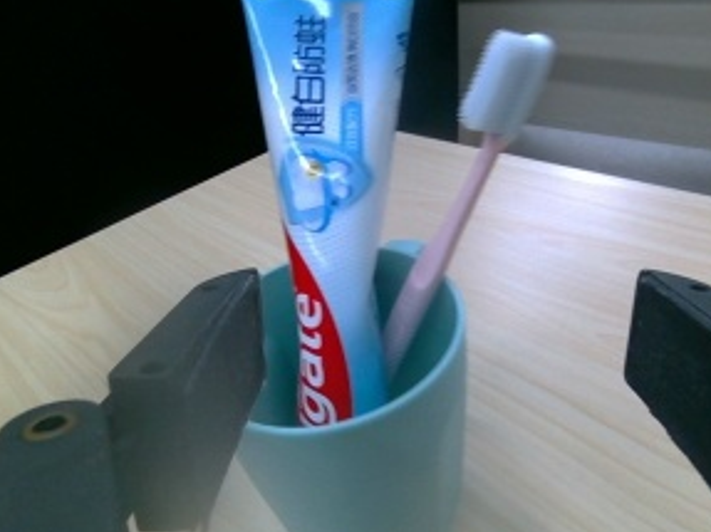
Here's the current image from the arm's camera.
the mug near x=370, y=468 camera distance (cm):
15.1
the tube near x=325, y=159 or the point at x=694, y=82 nearer camera:
tube near x=325, y=159
further back: the point at x=667, y=85 or the toothbrush near x=457, y=233:
point at x=667, y=85
farther item, the point at x=169, y=471 vs the point at x=613, y=510:
point at x=613, y=510
distance from the mug near x=370, y=468 to the toothbrush near x=457, y=233 (cm):
7.7
camera-to-point at x=682, y=85 distance (cm):
116.1
